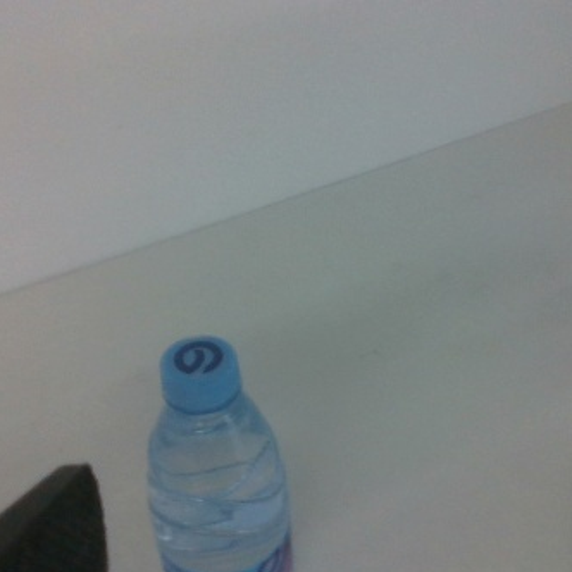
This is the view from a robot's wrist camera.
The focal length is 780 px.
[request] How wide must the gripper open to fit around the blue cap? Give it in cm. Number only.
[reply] 3.0
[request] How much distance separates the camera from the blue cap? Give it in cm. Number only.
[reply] 31.4
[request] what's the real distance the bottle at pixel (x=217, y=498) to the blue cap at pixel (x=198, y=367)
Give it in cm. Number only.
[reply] 5.6
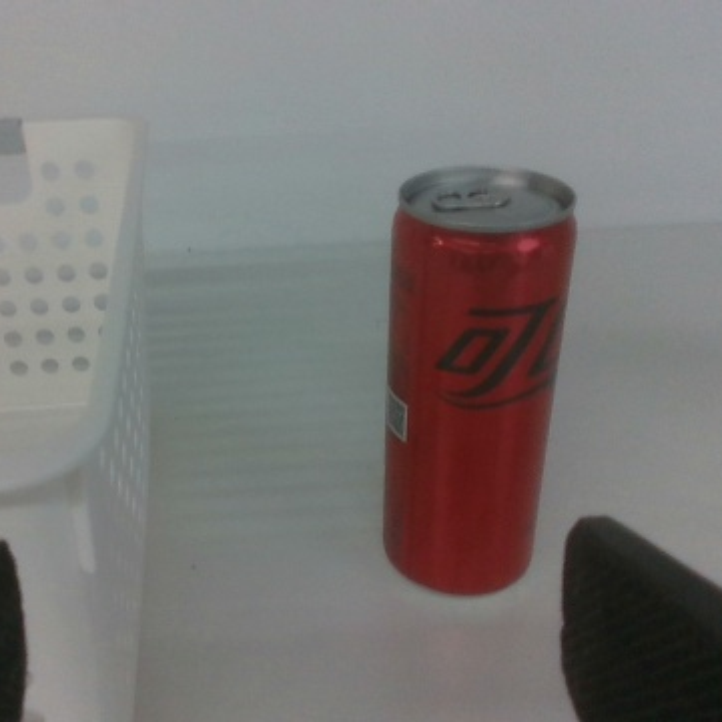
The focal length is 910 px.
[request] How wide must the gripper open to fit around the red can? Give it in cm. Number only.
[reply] 5.2
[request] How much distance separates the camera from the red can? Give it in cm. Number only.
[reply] 25.6
